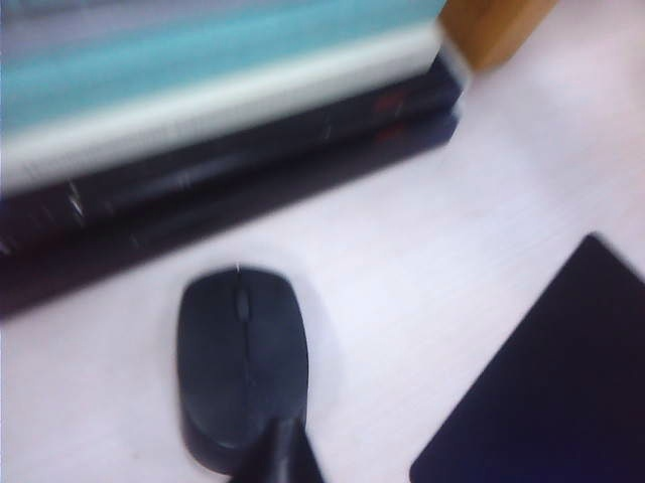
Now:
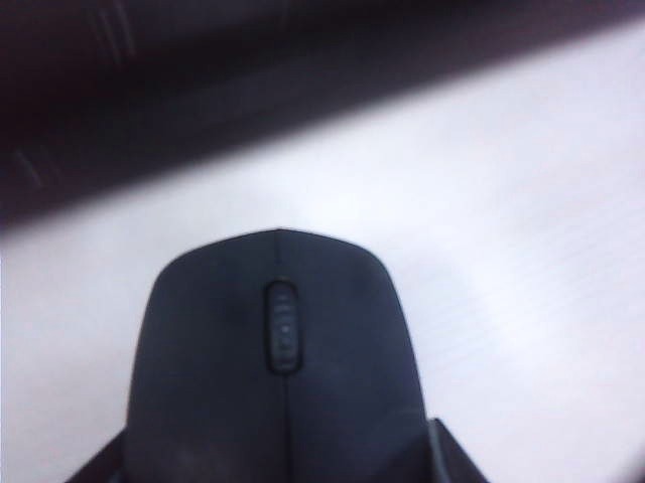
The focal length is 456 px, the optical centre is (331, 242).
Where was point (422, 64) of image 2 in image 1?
[326, 174]
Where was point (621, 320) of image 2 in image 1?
[448, 301]
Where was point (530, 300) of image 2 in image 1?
[397, 293]
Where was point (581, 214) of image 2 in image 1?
[420, 246]
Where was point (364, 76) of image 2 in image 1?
[297, 182]
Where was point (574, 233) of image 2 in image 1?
[418, 256]
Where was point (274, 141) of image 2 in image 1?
[252, 218]
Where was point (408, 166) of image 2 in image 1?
[325, 226]
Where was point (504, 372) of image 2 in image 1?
[386, 333]
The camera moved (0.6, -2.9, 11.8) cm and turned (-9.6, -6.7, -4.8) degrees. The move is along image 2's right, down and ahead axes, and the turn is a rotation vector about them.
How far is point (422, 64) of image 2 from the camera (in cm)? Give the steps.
Same point in image 1: (326, 174)
Lens distortion: small
Corrected for the turn = (326, 174) rotated by (9.6, 6.7, 4.8) degrees = (390, 95)
Shift in x = 390 - 422 = -32 px
Pixels from centre = 390 - 331 = 59 px
Depth = (focal length * move right - pixels from centre * move ahead) / shift = (456 * 0.6 - 59 * 11.8) / (-32) = (273.6 - 696.2) / (-32) = -422.6 / (-32) = 13.2 cm
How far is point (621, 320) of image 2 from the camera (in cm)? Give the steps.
Same point in image 1: (448, 301)
Lens distortion: small
Corrected for the turn = (448, 301) rotated by (9.6, 6.7, 4.8) degrees = (503, 237)
Shift in x = 503 - 621 = -118 px
Pixels from centre = 503 - 331 = 172 px
Depth = (focal length * move right - pixels from centre * move ahead) / shift = (456 * 0.6 - 172 * 11.8) / (-118) = (273.6 - 2029.6) / (-118) = -1756 / (-118) = 14.9 cm
